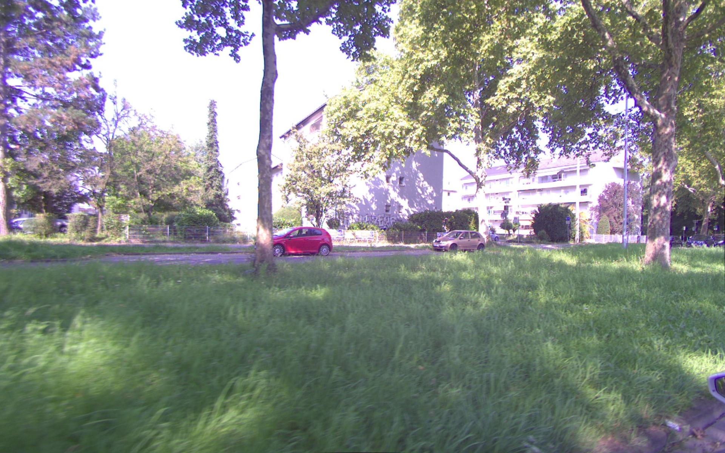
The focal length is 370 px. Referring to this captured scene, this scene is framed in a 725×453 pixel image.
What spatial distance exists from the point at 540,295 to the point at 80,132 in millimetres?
28157

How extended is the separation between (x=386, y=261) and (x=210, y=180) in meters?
41.6

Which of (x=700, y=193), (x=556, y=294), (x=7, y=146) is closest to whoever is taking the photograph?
(x=556, y=294)

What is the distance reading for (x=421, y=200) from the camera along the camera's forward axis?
1506 inches

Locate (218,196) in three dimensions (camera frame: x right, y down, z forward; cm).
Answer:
(-1820, -392, 4604)

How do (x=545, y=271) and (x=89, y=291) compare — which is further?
(x=545, y=271)

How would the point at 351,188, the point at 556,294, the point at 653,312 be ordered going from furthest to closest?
the point at 351,188
the point at 556,294
the point at 653,312

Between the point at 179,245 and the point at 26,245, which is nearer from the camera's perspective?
the point at 26,245

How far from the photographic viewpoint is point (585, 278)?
7.22 metres

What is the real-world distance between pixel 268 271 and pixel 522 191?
74.1 meters

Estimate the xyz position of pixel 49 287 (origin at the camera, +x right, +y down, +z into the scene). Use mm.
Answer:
(-4390, 771, 5171)

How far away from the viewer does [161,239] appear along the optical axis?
21813mm

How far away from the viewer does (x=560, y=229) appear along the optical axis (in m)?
42.8

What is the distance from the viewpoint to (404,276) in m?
7.19

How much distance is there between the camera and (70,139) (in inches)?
970

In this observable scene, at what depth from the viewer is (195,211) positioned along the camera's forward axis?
22968 mm

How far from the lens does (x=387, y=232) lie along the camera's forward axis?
30553 mm

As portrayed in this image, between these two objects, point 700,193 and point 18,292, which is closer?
point 18,292

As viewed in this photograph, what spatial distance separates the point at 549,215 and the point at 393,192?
19320mm

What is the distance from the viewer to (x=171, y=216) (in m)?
22.9

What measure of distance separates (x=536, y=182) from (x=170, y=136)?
63.5 meters

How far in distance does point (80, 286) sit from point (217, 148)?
1753 inches

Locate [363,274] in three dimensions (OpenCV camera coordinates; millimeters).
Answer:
(-44, 881, 7559)
